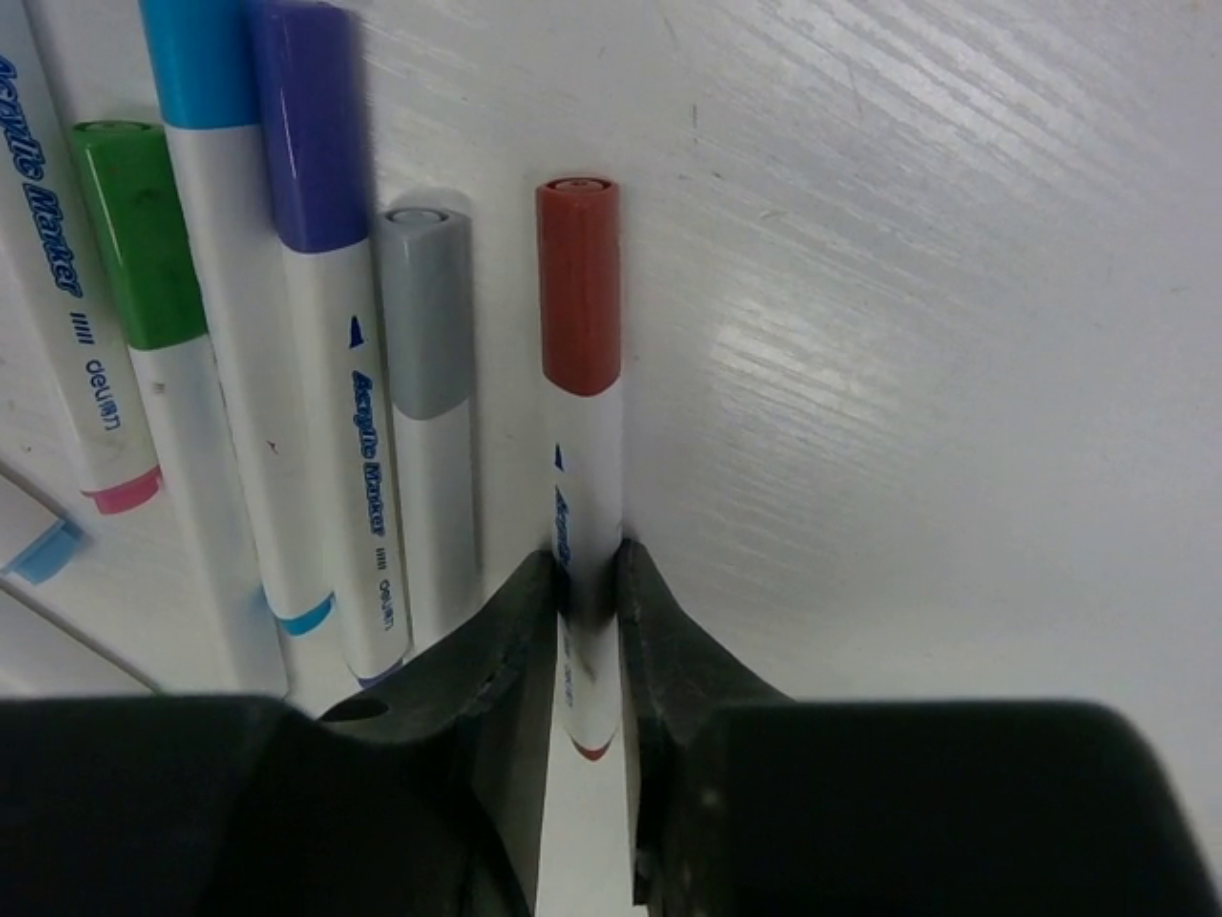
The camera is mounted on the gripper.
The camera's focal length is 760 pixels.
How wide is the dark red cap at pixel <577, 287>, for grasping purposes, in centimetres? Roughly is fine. That'd be about 1 centimetre.
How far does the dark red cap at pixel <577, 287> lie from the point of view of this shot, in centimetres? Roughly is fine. 11 centimetres, roughly.
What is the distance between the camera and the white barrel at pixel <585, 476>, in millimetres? Roughly 128 millimetres from the viewpoint.
